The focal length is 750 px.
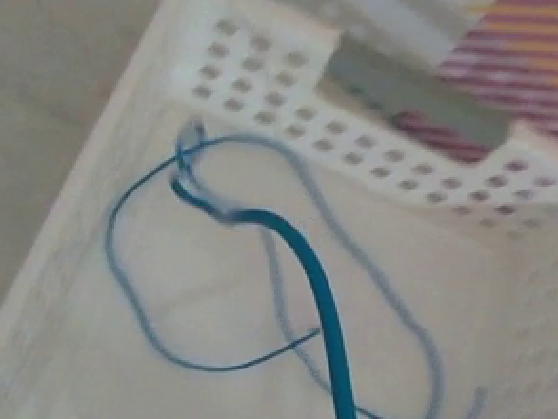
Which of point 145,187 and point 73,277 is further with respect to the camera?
point 145,187

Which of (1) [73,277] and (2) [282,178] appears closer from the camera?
(1) [73,277]

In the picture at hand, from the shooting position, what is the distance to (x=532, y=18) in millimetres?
309

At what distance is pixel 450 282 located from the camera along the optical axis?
1.177ft

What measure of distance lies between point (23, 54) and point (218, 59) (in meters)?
0.094

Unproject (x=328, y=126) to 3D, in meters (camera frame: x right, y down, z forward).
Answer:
(0.023, -0.036, 0.334)

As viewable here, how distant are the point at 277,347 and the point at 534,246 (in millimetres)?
133

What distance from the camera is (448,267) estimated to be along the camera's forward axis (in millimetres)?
361

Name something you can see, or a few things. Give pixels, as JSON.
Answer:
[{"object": "thin blue wire", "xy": [322, 299]}]

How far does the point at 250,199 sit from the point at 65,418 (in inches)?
4.82

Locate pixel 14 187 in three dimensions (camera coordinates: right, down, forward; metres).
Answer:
(-0.110, -0.009, 0.327)

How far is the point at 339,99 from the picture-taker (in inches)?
12.49

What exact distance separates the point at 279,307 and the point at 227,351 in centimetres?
3.0

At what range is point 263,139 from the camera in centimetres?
35.5

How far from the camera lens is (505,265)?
1.200 ft

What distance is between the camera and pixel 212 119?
1.154 feet

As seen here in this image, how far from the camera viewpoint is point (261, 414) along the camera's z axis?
0.314 meters

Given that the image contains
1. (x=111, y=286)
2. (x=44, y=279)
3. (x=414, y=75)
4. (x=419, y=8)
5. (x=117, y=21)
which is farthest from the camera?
(x=117, y=21)
